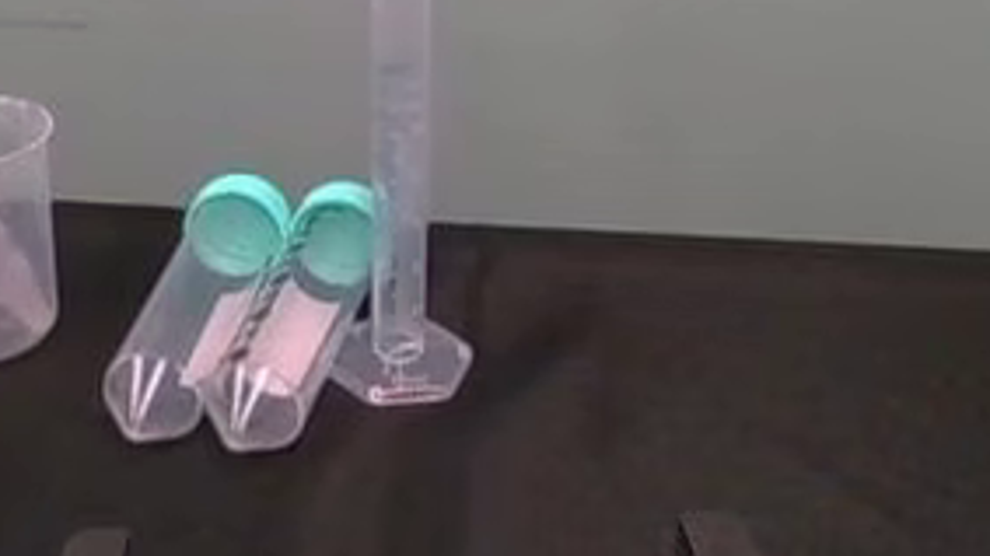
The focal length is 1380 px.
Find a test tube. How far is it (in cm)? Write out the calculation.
Pixel: (183, 333)
Opposite edges: (154, 288), (236, 328)
Span in the image = √((236 − 154)² + (328 − 288)²) = 91 px
Physical span ≈ 2.7 cm
Depth = focal length × physical span ÷ span in the image = 1380 × 2.7 ÷ 91 = 40.9 cm
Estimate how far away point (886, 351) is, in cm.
41.4
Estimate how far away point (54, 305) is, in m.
0.425
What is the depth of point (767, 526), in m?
0.344
